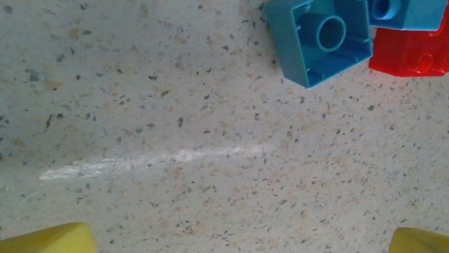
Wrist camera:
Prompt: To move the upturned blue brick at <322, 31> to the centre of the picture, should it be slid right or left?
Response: left

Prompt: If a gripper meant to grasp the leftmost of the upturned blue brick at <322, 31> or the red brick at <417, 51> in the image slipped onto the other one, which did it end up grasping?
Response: the red brick

